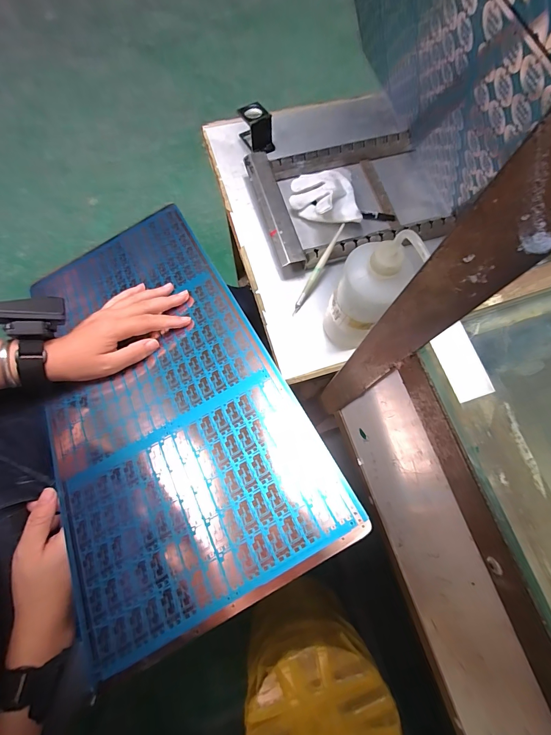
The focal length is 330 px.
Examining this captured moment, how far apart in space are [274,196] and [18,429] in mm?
447

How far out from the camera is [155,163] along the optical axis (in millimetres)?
1157

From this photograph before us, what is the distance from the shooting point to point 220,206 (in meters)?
1.10

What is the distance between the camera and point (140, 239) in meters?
0.48

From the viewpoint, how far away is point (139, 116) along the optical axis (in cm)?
118.5

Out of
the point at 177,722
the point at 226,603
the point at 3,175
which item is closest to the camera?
the point at 226,603

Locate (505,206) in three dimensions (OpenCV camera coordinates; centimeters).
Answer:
(5.9, -4.1, 8.6)

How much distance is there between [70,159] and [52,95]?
0.30 meters

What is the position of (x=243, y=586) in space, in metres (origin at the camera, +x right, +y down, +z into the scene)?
(-0.026, 0.175, 0.266)

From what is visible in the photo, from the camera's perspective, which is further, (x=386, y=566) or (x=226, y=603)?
(x=386, y=566)

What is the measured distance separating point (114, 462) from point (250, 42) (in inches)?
63.75

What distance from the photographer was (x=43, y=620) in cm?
28.6

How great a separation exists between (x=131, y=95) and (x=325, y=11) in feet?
2.53

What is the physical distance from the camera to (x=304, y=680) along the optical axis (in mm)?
488

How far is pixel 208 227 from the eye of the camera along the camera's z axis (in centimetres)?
111.0

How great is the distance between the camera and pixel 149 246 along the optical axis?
1.537 feet

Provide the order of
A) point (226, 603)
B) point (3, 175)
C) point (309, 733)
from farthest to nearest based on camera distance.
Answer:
point (3, 175) → point (309, 733) → point (226, 603)

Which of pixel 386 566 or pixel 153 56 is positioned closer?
pixel 386 566

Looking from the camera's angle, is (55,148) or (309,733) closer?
(309,733)

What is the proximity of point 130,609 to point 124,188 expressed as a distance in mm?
1240

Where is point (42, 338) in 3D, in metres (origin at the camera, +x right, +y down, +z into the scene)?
(-0.244, -0.030, 0.349)

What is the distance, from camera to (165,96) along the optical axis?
4.160 feet

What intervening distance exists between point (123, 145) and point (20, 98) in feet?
1.62
